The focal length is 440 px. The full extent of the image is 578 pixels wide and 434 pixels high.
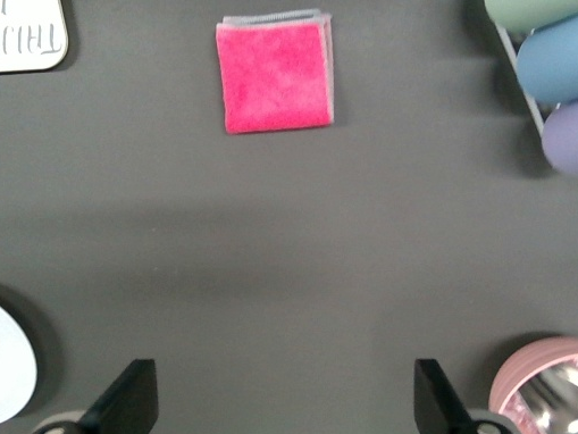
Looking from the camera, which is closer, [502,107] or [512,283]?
[502,107]

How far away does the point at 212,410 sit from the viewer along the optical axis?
0.621 metres

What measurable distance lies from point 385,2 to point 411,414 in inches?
20.77

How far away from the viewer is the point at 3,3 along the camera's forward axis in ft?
1.594

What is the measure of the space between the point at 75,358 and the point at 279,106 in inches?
17.50

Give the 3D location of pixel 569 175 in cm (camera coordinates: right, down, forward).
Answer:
(33.0, -4.9, 50.0)

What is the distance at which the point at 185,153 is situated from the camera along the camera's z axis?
52.1 centimetres

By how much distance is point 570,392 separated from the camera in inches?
19.93

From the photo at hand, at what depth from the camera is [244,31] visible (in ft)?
1.519

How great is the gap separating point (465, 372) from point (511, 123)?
32.9cm

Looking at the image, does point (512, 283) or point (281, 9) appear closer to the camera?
point (281, 9)

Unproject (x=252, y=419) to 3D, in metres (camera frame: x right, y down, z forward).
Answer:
(-0.051, 0.288, 0.622)

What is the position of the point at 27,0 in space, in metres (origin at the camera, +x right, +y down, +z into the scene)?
(-0.282, -0.234, 0.483)

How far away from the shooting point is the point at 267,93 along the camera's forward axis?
0.479m

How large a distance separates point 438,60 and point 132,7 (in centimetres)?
33.9

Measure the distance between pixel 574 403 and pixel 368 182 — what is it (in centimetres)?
36.1

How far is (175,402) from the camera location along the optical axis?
2.039ft

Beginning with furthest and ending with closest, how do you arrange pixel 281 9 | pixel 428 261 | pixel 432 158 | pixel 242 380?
pixel 242 380 → pixel 428 261 → pixel 432 158 → pixel 281 9

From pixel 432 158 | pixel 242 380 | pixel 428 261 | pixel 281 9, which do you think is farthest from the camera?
pixel 242 380

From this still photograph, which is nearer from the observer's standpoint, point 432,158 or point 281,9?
point 281,9

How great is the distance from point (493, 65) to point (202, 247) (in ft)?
1.307

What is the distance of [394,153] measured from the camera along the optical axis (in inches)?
19.94

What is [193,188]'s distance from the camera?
1.747 ft
